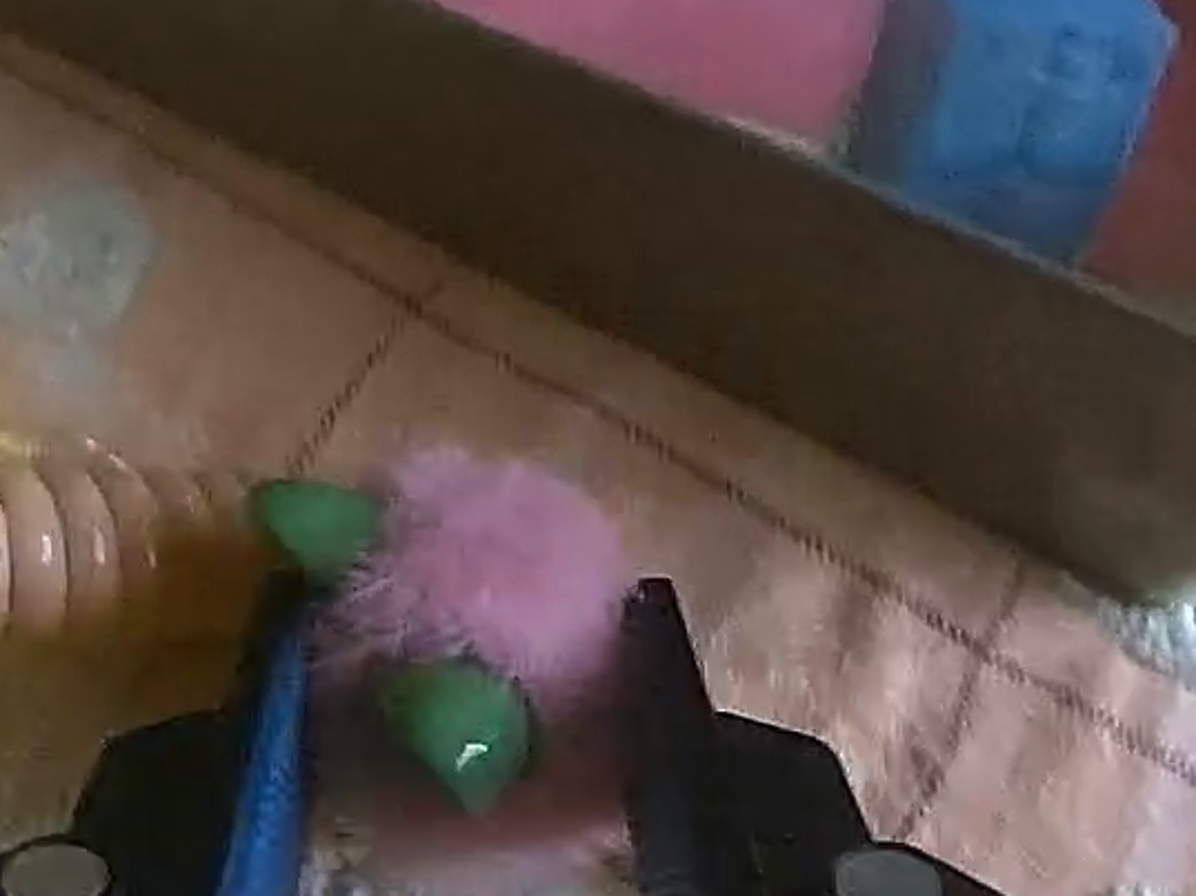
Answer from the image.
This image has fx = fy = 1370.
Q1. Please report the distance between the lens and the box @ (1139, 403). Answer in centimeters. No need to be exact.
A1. Somewhere near 12 centimeters.

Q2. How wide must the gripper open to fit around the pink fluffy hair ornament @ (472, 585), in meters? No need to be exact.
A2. roughly 0.03 meters

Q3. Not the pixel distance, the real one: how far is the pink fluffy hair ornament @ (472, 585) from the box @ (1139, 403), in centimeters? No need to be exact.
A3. Estimated: 7 centimeters.

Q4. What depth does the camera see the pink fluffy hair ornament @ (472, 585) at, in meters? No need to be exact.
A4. About 0.11 meters.

